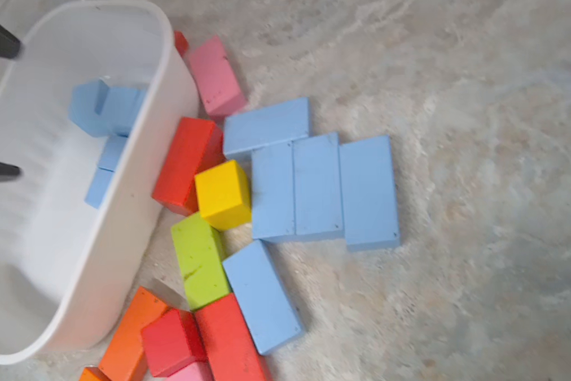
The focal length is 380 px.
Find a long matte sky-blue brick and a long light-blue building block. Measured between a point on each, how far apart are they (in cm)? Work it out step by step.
Long matte sky-blue brick: pixel (369, 197), depth: about 22.3 cm
Long light-blue building block: pixel (275, 124), depth: about 26.1 cm
Gap across the image: about 7.3 cm
Depth gap = 26.1 - 22.3 = 3.8 cm
Total distance = sqrt(gap across the image^2 + depth gap^2) = sqrt(7.3^2 + 3.8^2) = 8.2 cm
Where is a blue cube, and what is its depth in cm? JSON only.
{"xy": [91, 93], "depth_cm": 31.8}
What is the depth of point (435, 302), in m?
0.207
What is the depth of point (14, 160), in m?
0.340
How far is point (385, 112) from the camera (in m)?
0.248
